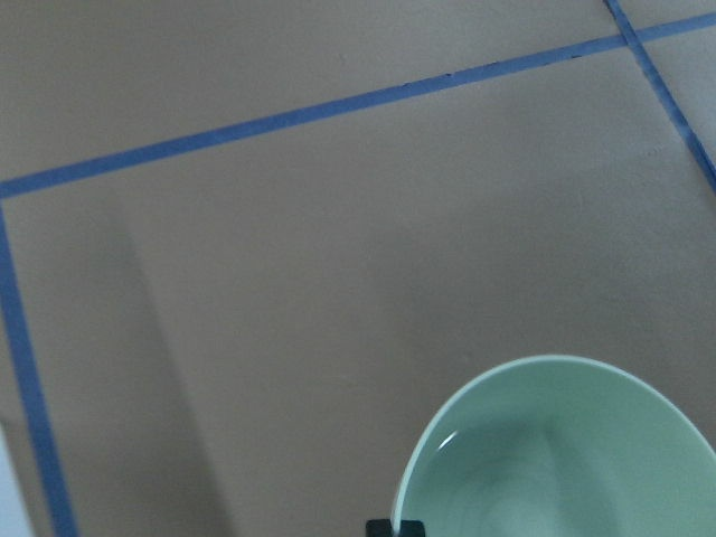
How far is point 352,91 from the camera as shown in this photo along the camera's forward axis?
0.335 metres

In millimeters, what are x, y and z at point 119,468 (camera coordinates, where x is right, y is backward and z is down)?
(-118, -255, 97)

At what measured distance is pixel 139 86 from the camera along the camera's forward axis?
1.045 ft

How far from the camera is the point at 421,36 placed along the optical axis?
35.4cm

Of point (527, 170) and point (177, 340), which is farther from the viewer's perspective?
point (527, 170)

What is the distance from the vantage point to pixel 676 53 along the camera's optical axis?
1.236ft

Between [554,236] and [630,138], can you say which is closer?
[554,236]

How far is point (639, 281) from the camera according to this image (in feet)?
1.045

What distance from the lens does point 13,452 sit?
0.251m

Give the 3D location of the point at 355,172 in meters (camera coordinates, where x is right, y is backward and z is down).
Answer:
(-0.002, -0.318, -0.060)

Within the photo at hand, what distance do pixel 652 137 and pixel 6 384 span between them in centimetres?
41.5

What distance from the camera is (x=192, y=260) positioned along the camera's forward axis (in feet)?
0.952

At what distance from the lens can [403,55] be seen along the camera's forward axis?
0.347m

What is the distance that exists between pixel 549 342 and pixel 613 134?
6.06 inches

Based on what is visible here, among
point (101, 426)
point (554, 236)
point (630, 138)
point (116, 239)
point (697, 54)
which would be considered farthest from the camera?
point (697, 54)

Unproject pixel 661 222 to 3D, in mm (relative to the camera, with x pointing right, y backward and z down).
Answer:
(194, -333, -32)

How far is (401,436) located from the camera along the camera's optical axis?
275mm

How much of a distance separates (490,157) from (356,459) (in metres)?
0.201

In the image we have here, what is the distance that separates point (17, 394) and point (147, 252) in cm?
9.5

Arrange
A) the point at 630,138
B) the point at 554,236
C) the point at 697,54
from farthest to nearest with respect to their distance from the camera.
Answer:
the point at 697,54 → the point at 630,138 → the point at 554,236

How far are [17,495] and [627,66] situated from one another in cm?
45.0

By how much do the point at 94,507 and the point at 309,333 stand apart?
13.2 centimetres
